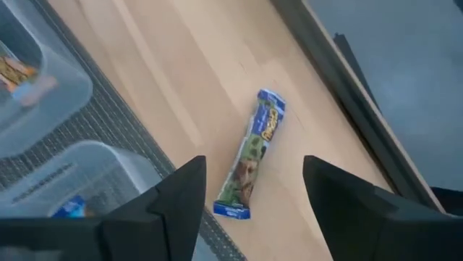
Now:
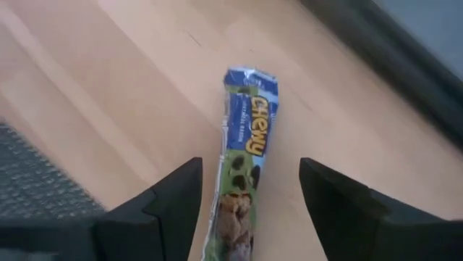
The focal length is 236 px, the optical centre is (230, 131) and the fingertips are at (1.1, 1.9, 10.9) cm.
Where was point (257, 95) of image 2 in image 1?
[273, 107]
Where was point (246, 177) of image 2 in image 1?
[258, 151]
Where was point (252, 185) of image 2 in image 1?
[260, 156]
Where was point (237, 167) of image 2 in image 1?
[254, 144]
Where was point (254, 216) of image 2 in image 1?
[256, 174]
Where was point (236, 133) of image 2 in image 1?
[258, 125]
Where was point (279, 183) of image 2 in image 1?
[274, 161]
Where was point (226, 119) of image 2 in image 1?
[253, 117]
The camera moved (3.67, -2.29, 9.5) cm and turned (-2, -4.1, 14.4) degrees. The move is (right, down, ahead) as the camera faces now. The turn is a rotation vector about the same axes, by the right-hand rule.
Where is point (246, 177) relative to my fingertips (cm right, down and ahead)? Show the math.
In image 1: (258, 151)
Lens distortion: small
Corrected for the turn = (258, 151) rotated by (2, 4.1, -14.4) degrees = (278, 133)
Disparity in y = 133 - 177 = -44 px
Pixels from centre = 133 - 131 = 2 px
Depth = (focal length · move down - pixels from centre · move ahead) / disparity = (236 · (-2.29) - 2 · 9.5) / (-44) = (-540.44 - 19) / (-44) = -559.44 / (-44) = 12.7 cm
Right of the camera = (x - centre x) · depth / focal length = (246 - 230) · 12.7 / 236 = 0.9 cm
Down from the camera = (y - centre y) · depth / focal length = (177 - 131) · 12.7 / 236 = 2.5 cm
Offset = (right, down, depth) - fingertips = (0.9, 2.5, 12.7) - (1.1, 1.9, 10.9) = (-0.2, 0.6, 1.8) cm
Between the fingers? maybe
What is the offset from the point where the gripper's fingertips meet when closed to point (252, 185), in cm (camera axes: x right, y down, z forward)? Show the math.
In image 1: (260, 156)
Lens distortion: small
Corrected for the turn = (260, 156) rotated by (2, 4.1, -14.4) degrees = (281, 138)
Disparity in y = 138 - 185 = -47 px
Pixels from centre = 138 - 131 = 7 px
Depth = (focal length · move down - pixels from centre · move ahead) / disparity = (236 · (-2.29) - 7 · 9.5) / (-47) = (-540.44 - 66.5) / (-47) = -606.94 / (-47) = 12.9 cm
Right of the camera = (x - centre x) · depth / focal length = (252 - 230) · 12.9 / 236 = 1.2 cm
Down from the camera = (y - centre y) · depth / focal length = (185 - 131) · 12.9 / 236 = 3.0 cm
Offset = (right, down, depth) - fingertips = (1.2, 3.0, 12.9) - (1.1, 1.9, 10.9) = (0.1, 1.1, 2.0) cm
Between the fingers? maybe
